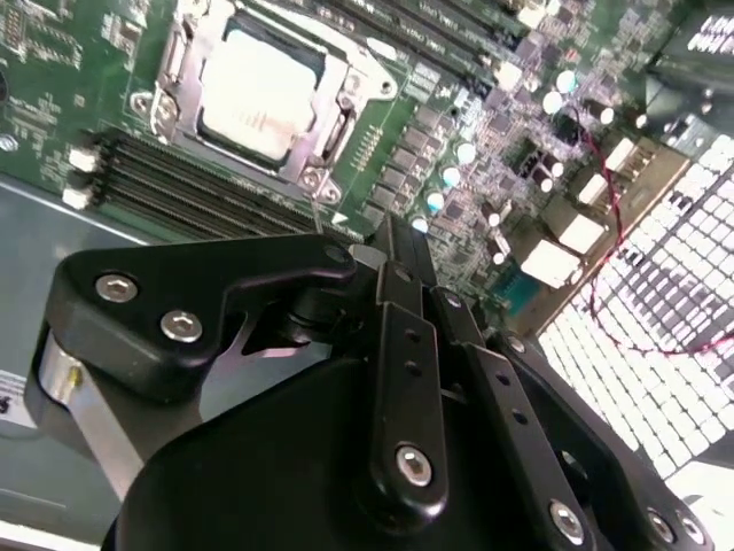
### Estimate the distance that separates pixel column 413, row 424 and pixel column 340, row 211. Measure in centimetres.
around 17.0 cm

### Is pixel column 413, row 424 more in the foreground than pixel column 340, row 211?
yes

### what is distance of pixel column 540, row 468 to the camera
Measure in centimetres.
around 7.3 cm

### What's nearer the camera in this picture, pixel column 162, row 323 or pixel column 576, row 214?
pixel column 162, row 323

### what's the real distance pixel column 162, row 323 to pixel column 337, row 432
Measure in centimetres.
around 3.3 cm

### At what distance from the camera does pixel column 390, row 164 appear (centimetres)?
around 21.5 cm

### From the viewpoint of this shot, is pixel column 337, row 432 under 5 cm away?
no

